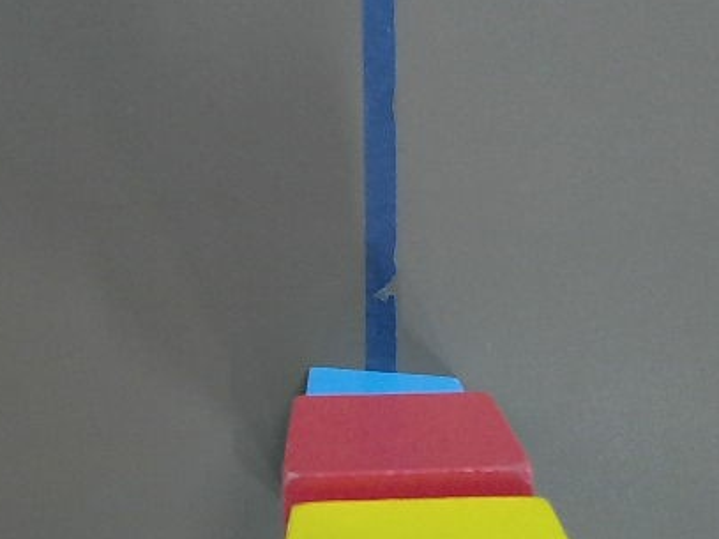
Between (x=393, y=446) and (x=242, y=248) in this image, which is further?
(x=242, y=248)

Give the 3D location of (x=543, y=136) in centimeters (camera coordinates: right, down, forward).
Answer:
(5.7, -4.1, 25.1)

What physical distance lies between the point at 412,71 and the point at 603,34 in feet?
0.194

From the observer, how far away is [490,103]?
24.9 cm

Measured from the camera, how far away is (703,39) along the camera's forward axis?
0.806 ft

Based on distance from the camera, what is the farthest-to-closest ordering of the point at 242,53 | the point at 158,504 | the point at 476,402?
the point at 158,504 → the point at 242,53 → the point at 476,402

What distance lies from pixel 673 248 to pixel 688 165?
0.026 meters

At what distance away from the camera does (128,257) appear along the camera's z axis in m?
0.256

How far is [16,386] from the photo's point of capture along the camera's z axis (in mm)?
263

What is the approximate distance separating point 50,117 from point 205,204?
0.053m

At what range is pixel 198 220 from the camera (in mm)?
254

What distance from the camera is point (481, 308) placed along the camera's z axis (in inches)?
10.24

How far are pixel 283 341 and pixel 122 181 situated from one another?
0.231 ft

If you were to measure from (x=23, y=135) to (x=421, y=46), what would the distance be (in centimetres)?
12.4

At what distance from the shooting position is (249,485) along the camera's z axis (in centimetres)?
27.0

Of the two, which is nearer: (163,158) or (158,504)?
(163,158)

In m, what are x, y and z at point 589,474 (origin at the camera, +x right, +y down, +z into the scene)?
(0.075, 0.066, 0.270)

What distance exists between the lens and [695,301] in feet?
0.853

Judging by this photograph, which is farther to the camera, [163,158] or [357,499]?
[163,158]

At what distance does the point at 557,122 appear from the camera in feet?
0.820

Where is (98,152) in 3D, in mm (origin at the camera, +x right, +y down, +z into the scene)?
(-80, -36, 250)

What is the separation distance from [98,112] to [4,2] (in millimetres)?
42

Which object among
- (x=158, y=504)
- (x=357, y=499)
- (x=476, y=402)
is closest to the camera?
(x=357, y=499)
